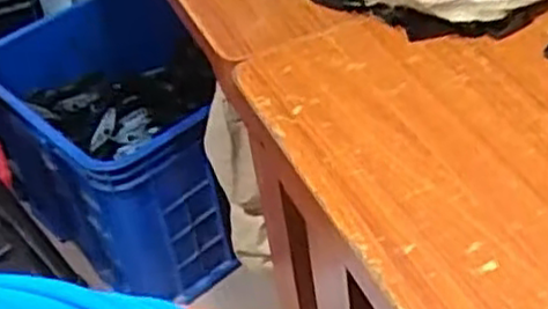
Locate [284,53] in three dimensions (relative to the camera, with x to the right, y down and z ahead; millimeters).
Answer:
(9, -80, 665)

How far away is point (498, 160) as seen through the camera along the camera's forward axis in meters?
0.550

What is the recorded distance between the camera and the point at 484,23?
658 mm

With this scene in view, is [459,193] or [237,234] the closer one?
[459,193]

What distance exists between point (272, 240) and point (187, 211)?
19.1 centimetres

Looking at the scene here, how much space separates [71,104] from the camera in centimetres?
134.0

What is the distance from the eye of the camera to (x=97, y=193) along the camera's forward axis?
3.740 ft

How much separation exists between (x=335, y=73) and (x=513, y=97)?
0.135m

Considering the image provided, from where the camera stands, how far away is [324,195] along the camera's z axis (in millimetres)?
556

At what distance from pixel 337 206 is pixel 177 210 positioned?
651 millimetres

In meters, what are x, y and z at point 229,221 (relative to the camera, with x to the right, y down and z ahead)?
(-0.058, 0.088, 1.090)

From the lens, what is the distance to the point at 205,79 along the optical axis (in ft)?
4.621

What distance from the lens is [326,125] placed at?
23.33 inches

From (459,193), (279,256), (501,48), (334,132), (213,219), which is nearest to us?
(459,193)

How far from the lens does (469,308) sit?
46.3 centimetres

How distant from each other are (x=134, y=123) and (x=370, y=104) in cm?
73.4

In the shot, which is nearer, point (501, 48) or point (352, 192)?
point (352, 192)

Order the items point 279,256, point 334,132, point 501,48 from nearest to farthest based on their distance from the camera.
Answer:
point 334,132, point 501,48, point 279,256

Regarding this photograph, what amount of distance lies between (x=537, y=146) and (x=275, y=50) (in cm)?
22.4

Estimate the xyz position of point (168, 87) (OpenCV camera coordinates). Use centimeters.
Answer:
(-18.0, -11.4, 143.3)

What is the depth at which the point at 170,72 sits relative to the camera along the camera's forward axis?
4.628ft

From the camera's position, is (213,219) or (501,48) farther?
(213,219)

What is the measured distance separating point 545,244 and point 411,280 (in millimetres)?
85
